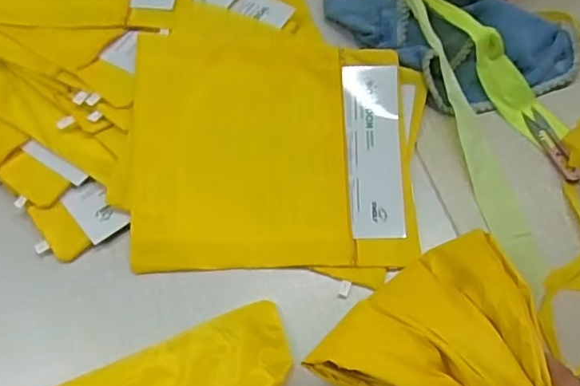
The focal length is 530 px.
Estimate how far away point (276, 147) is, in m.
0.548
